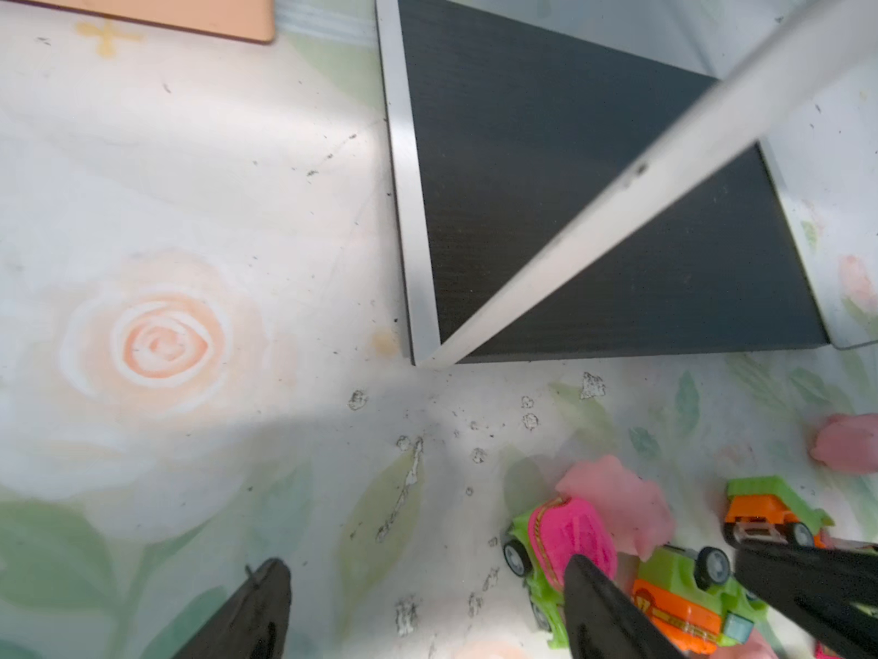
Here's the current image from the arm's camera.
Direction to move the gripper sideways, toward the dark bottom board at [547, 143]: right.
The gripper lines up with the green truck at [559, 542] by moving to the right.
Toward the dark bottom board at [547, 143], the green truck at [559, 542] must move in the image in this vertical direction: up.
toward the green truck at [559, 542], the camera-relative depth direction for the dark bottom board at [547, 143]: closer
